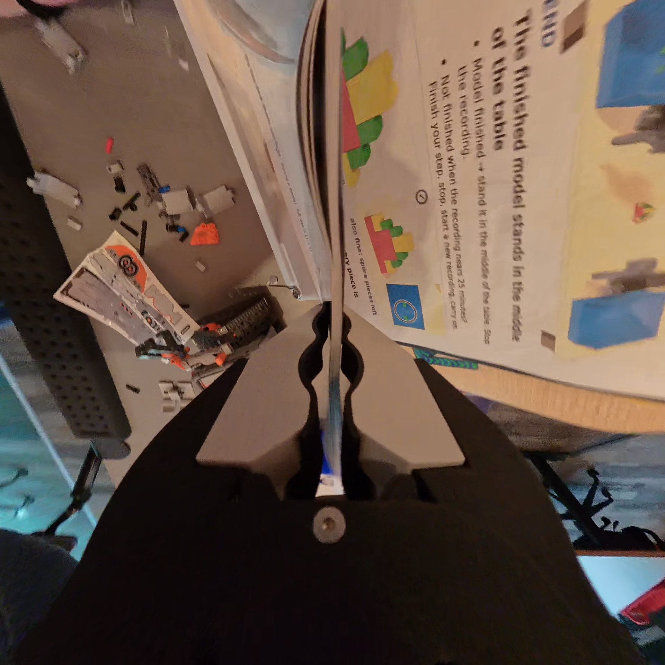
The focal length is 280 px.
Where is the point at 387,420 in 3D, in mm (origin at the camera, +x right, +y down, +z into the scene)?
(14, 23, 73)

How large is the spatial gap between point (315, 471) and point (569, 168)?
306 millimetres

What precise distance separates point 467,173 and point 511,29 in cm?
4.0

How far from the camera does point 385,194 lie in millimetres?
142

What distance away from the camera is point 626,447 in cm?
218.9

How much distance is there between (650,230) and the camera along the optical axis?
9.0 cm

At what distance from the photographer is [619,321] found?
107 millimetres

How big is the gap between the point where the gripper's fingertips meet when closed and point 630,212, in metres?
0.12

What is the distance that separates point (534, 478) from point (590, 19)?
0.12 metres

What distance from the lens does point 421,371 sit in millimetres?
90

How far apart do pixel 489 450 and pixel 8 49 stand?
1.739 ft

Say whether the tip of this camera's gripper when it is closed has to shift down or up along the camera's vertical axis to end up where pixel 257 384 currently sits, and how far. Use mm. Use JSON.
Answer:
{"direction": "down", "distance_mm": 31}

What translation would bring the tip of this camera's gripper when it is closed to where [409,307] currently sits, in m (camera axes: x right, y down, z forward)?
(0.047, -0.001, 0.020)

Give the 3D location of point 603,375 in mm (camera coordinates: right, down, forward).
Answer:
(117, 18, 120)

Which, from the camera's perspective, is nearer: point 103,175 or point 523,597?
point 523,597

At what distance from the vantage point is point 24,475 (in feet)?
7.07

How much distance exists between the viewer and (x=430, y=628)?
0.04m

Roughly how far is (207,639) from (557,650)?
47 millimetres

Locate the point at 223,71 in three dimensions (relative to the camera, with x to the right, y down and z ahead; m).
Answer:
(-0.062, -0.147, 0.158)

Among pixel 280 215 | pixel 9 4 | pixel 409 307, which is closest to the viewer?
pixel 409 307

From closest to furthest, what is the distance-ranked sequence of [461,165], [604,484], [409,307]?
[461,165], [409,307], [604,484]

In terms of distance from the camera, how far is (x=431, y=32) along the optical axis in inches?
3.92

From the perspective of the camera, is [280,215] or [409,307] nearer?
[409,307]

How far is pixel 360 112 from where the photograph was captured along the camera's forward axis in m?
0.13

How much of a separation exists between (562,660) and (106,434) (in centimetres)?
66.7

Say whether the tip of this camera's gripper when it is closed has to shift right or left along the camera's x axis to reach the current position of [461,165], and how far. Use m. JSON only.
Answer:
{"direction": "right", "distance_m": 0.052}

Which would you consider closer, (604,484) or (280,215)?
(280,215)
